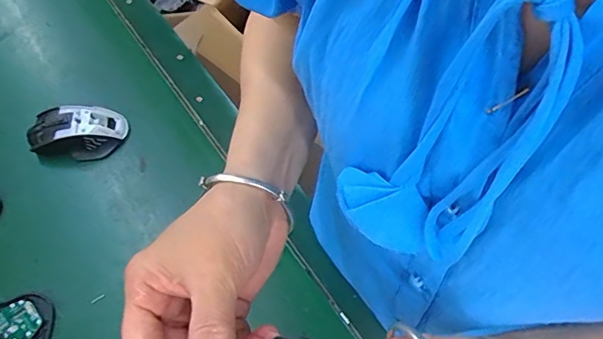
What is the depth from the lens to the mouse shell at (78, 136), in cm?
58.2
